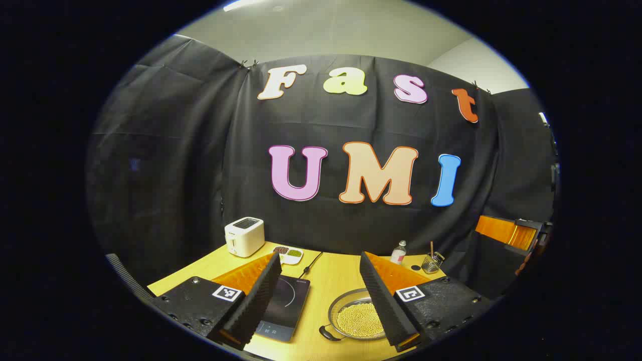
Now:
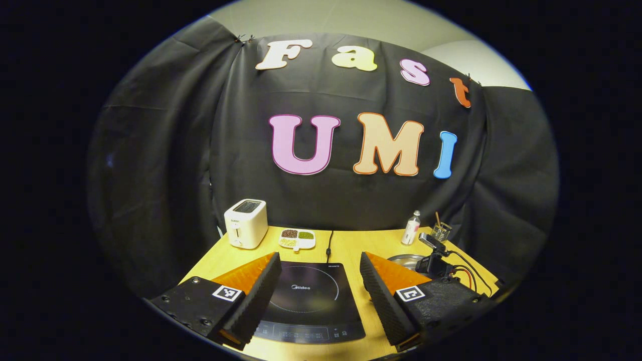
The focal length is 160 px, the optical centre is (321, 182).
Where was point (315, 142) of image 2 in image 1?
[306, 172]
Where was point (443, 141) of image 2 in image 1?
[442, 165]
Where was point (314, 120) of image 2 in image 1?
[304, 151]
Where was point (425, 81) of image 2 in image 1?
[422, 98]
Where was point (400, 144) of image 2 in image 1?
[390, 172]
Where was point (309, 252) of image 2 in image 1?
[291, 268]
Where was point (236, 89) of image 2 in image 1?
[242, 119]
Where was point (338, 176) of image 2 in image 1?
[327, 204]
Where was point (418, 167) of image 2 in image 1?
[411, 195]
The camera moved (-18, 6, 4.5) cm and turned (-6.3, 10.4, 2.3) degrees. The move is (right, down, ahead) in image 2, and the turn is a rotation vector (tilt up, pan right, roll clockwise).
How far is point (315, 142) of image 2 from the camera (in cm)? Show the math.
Match in image 1: (306, 172)
Lens distortion: too large to triangulate
Depth ≈ 66.5 cm
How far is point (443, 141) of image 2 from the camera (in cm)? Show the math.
Match in image 1: (442, 165)
Lens distortion: too large to triangulate
Depth ≈ 64.1 cm
